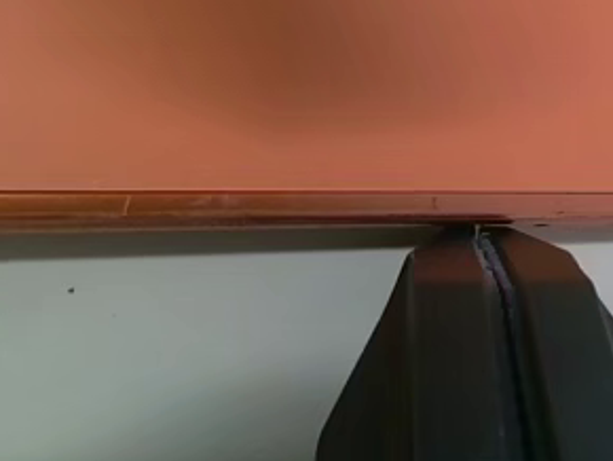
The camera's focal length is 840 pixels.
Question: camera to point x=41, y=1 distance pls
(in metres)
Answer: ~0.080 m.

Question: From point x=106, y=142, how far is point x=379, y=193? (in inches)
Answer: ~1.1 in.

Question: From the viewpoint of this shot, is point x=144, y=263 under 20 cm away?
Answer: Yes.

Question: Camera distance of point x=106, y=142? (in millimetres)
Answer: ~82 mm.

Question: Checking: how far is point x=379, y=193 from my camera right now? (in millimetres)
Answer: ~91 mm.

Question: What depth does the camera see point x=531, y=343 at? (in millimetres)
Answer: ~68 mm.

